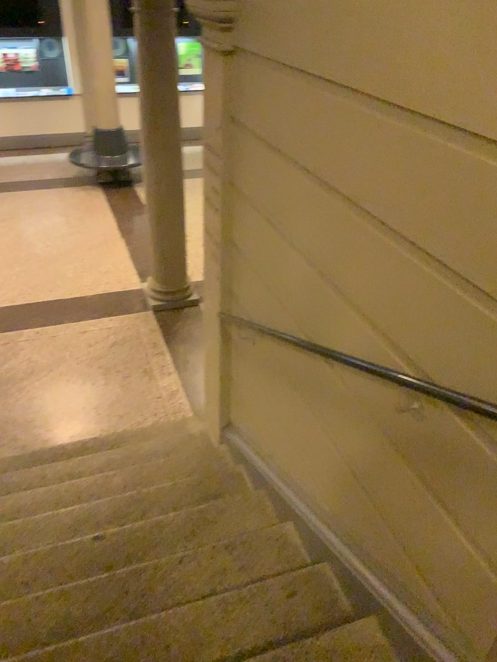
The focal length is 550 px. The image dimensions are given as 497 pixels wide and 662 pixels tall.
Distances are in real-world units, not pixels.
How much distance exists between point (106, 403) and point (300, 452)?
2.71 m

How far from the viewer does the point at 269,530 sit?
2.59 m

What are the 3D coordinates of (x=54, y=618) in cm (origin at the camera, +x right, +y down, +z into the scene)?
(-75, 114, 213)

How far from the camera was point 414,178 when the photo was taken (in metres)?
1.32

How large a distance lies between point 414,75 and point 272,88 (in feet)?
2.77

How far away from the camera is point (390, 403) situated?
5.27 ft

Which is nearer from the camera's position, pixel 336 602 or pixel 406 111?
pixel 406 111

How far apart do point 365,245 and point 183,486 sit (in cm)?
209

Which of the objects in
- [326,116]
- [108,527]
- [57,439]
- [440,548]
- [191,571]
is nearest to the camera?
[440,548]

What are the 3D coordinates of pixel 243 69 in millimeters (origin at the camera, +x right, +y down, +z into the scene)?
(-17, -1038, 2248)

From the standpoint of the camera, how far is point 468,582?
139cm

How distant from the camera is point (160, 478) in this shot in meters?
3.31

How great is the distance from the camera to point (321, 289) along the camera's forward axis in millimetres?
1905

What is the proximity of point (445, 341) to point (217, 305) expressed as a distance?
72.3 inches

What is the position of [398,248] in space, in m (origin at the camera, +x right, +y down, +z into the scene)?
(0.39, -0.20, 1.44)

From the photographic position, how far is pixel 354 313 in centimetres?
172

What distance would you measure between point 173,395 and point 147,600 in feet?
8.62

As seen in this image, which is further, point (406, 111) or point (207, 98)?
point (207, 98)

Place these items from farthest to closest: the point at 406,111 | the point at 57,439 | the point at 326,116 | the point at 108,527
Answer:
the point at 57,439
the point at 108,527
the point at 326,116
the point at 406,111

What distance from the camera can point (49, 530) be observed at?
2.84 m

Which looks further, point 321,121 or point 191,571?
point 191,571

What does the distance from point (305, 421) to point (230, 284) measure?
91 cm

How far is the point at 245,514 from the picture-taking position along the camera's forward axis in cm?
277
